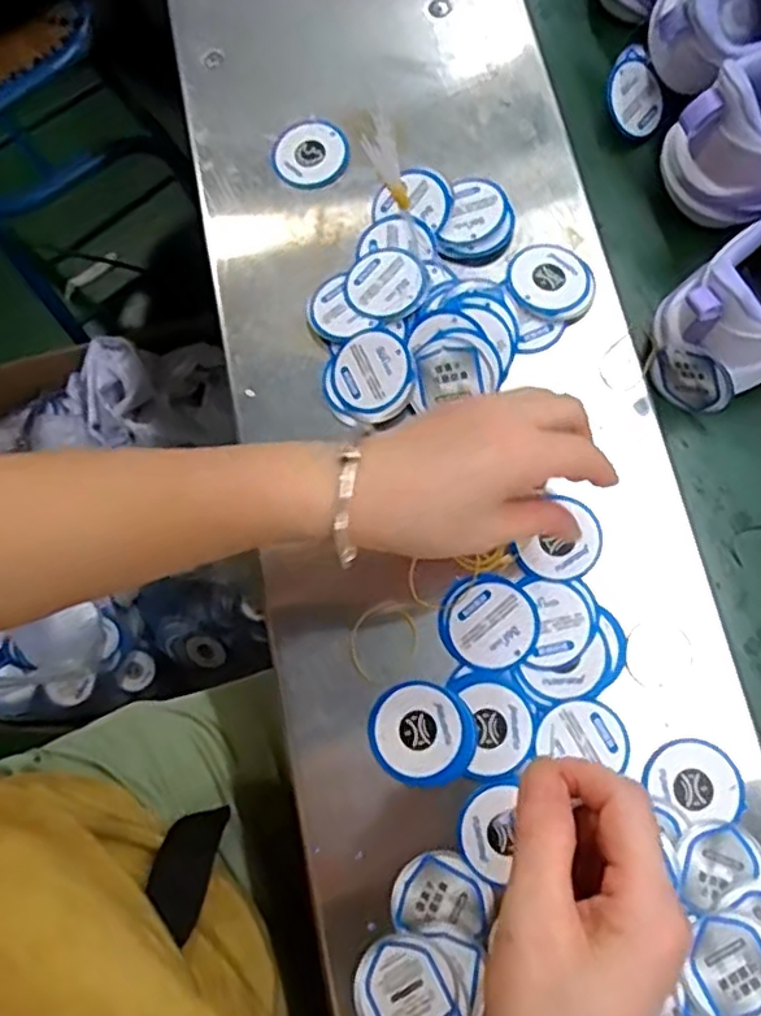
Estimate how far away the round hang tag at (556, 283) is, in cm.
45.5
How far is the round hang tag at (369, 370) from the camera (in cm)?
44.3
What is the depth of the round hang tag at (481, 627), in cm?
40.5
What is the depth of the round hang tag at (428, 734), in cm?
38.9
